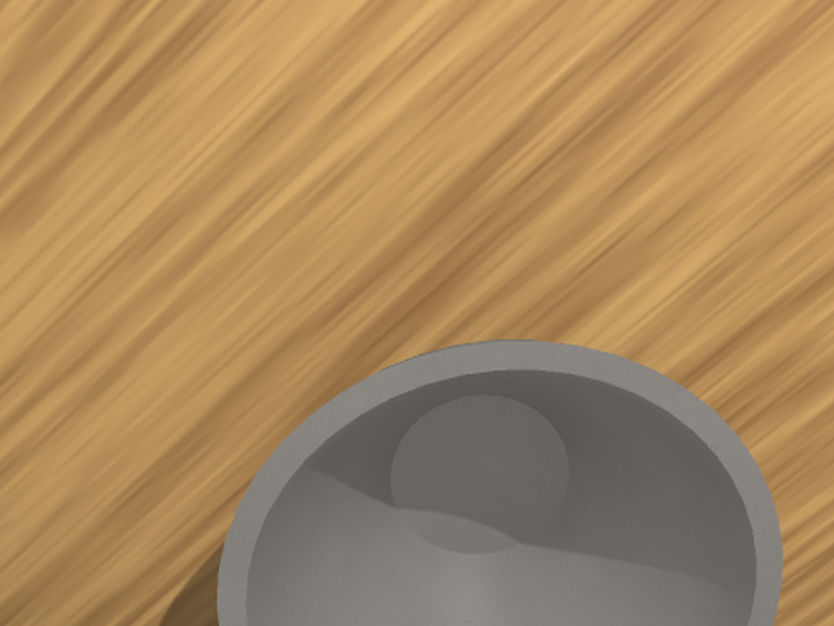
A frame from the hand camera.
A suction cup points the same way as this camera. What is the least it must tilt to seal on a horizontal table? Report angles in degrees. 18 degrees
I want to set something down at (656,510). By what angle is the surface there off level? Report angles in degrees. 62 degrees
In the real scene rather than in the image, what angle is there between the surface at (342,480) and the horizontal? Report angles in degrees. 61 degrees
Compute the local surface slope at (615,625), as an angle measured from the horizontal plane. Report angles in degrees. 62 degrees
